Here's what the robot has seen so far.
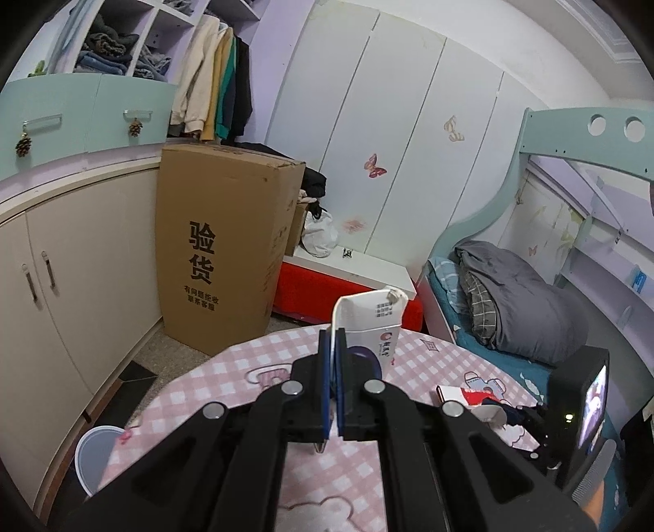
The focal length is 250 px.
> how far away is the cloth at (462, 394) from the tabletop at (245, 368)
The distance is about 25.7 cm.
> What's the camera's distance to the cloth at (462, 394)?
Its depth is about 25.6 cm.
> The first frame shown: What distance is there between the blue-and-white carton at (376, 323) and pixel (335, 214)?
~129.7 cm
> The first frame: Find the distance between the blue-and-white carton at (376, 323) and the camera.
Maybe 14.3 cm.
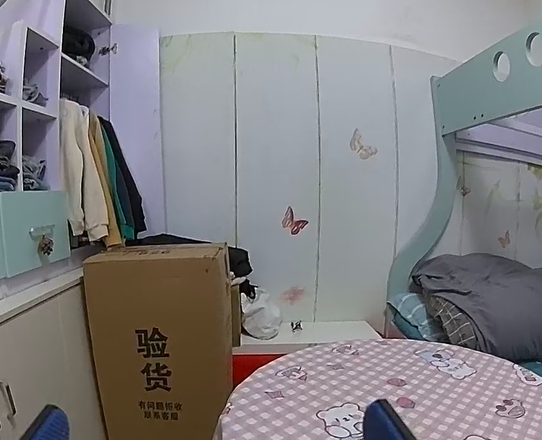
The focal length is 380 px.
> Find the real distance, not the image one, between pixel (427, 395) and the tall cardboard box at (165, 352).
Estimated: 84.4 cm.
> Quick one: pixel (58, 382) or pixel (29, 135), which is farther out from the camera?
Probably pixel (29, 135).
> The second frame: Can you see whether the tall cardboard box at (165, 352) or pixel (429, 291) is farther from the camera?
Looks like pixel (429, 291).
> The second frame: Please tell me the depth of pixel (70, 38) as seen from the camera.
Its depth is about 139.1 cm.
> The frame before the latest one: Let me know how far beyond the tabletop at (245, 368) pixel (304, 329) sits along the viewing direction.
Roughly 7.6 cm farther from the camera.
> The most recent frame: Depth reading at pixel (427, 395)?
Approximately 48.8 cm.
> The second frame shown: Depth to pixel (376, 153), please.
181.8 cm.
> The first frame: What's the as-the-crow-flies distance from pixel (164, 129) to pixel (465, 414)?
About 106.9 cm, straight-line.
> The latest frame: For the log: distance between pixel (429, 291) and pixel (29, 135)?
Roughly 174.0 cm.
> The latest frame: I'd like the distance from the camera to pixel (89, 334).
About 110.1 cm from the camera.
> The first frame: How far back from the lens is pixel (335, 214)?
The camera is 138.8 cm from pixel (335, 214).
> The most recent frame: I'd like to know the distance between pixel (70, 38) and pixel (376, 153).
I'd say 152.9 cm.
